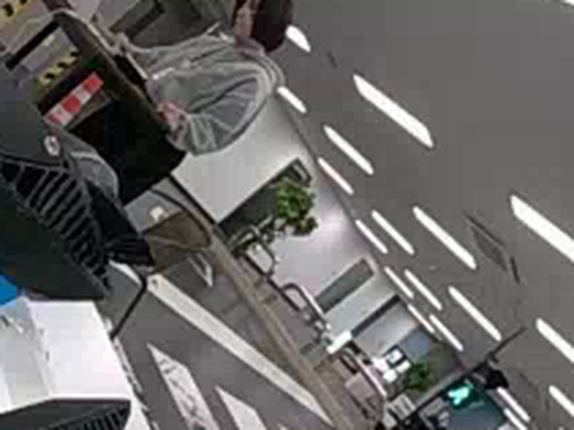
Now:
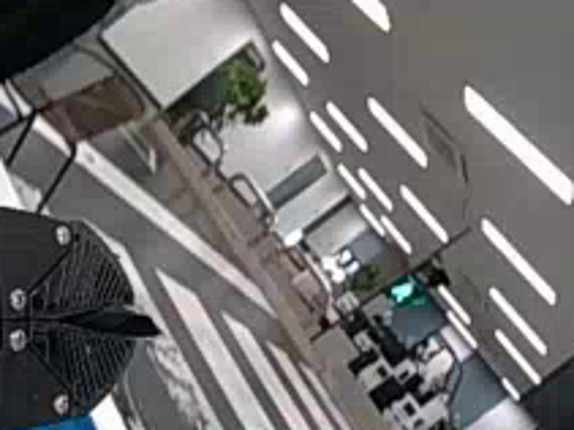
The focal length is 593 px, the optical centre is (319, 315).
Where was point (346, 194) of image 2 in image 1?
[394, 294]
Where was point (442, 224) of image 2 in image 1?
[493, 323]
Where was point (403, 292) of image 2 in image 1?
[461, 395]
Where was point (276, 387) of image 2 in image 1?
out of view
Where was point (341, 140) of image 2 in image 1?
[387, 244]
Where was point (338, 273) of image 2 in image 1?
[389, 372]
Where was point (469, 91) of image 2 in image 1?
[515, 199]
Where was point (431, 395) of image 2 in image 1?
out of view
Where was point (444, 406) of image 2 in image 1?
out of view
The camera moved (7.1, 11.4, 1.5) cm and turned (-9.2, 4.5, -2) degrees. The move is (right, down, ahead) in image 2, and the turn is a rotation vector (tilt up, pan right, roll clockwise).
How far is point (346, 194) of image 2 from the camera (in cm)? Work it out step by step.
Match in image 1: (394, 294)
Lens distortion: small
Without the rotation = (394, 294) rotated by (9.2, -4.5, 2) degrees = (350, 200)
Shift in y = 200 - 194 = 6 px, too small to triangulate
Depth by eye ≈ 659.1 cm
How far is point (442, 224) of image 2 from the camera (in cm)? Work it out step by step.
Match in image 1: (493, 323)
Lens distortion: small
Without the rotation = (493, 323) rotated by (9.2, -4.5, 2) degrees = (446, 233)
Shift in y = 233 - 224 = 9 px, too small to triangulate
Depth by eye ≈ 672.6 cm
